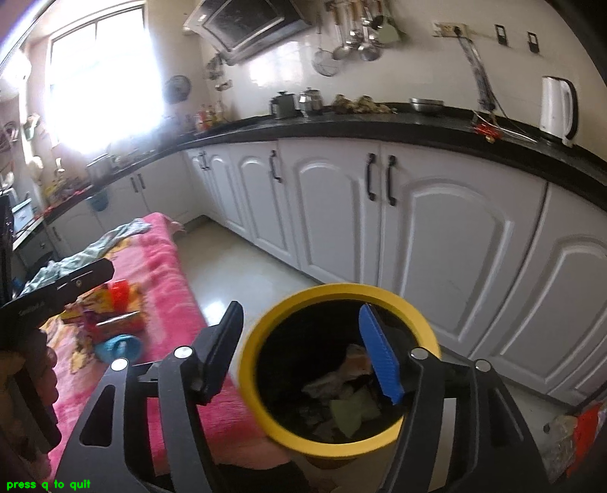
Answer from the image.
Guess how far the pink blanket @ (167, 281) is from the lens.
375 mm
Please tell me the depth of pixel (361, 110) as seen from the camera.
821 mm
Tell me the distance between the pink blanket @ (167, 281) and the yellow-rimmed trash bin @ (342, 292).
313 mm
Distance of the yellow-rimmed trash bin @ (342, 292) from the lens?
374 mm
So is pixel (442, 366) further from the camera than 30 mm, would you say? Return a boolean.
true
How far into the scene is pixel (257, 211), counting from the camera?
1105 mm
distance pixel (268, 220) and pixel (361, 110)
649 mm
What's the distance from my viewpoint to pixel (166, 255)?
453 mm
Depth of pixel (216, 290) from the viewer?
1212 mm
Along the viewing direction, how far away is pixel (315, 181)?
714 mm
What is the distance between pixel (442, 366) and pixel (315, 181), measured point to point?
697 mm
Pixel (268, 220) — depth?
1069 mm
